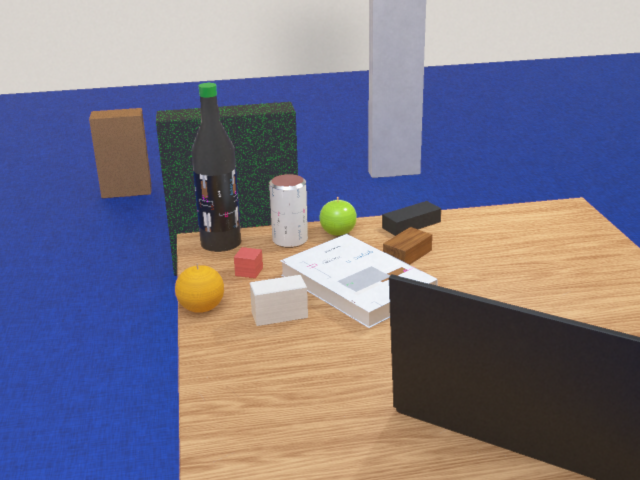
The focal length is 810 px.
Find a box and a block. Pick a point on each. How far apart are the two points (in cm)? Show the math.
Box: pixel (411, 217), depth ≈ 152.8 cm
Block: pixel (279, 300), depth ≈ 124.8 cm
Gap across the image ≈ 27.1 cm
Depth gap = 152.8 − 124.8 = 28.0 cm
Straight-line distance = √(gap across the image² + depth gap²) = √(27.1² + 28.0²) = 39.0 cm
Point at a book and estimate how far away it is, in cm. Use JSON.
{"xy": [351, 277], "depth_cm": 133.1}
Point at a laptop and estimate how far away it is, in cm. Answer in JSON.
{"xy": [517, 378], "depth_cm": 93.0}
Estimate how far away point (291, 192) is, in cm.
144.0
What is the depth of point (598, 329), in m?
0.843
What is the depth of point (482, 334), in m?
0.924
